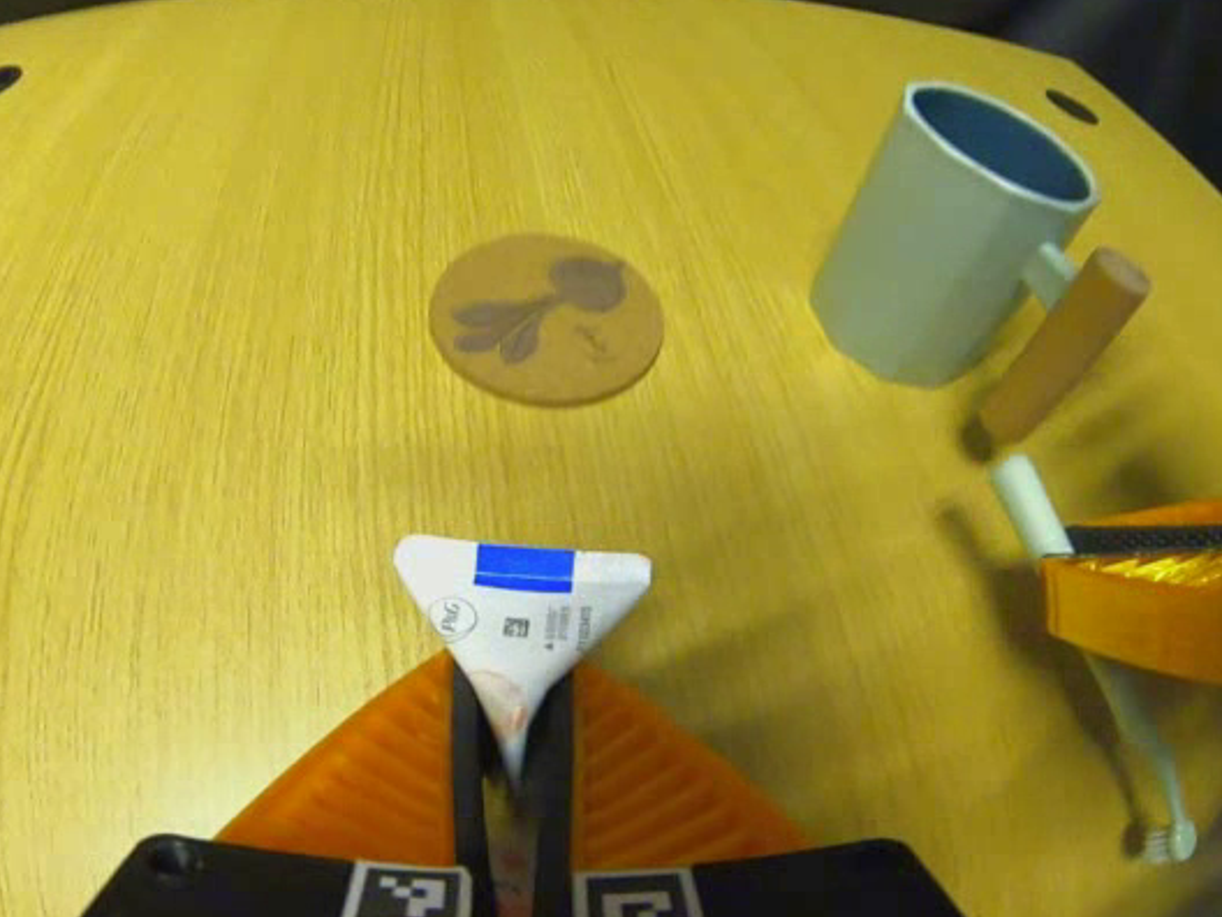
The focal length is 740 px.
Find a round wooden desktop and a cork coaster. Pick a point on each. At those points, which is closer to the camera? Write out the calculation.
Round wooden desktop: pixel (21, 448), depth ≈ 21.5 cm
Cork coaster: pixel (547, 318), depth ≈ 27.2 cm
Compare the depths: 21.5 < 27.2
Closer: round wooden desktop
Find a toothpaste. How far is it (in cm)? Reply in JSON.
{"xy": [521, 607], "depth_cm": 12.9}
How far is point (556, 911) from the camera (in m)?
0.06
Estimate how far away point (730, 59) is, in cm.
44.2
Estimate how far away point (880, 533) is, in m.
0.22
